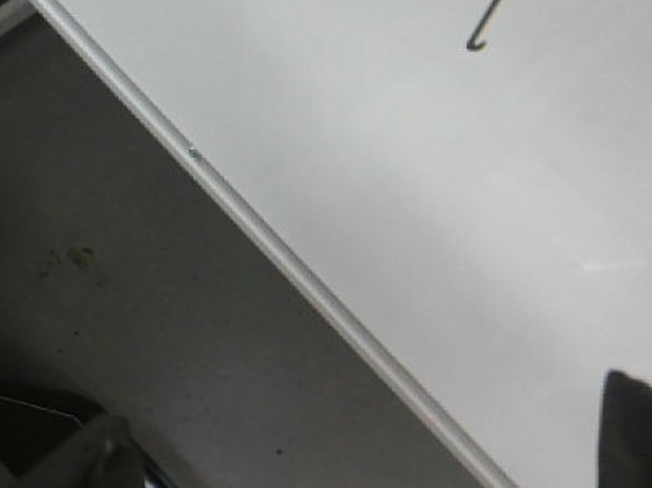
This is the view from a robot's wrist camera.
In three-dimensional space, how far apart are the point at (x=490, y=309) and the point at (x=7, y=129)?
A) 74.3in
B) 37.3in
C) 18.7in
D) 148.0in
B) 37.3in

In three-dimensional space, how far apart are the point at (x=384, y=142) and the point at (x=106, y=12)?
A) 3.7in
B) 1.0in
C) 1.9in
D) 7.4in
D) 7.4in

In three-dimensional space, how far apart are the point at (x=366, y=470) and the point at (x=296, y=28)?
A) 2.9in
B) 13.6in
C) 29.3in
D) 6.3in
C) 29.3in

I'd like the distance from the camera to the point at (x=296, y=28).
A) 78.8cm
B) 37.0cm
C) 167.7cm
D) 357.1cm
B) 37.0cm

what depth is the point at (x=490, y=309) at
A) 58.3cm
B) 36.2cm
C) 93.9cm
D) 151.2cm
B) 36.2cm

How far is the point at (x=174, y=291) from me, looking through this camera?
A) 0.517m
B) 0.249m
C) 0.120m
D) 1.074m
D) 1.074m

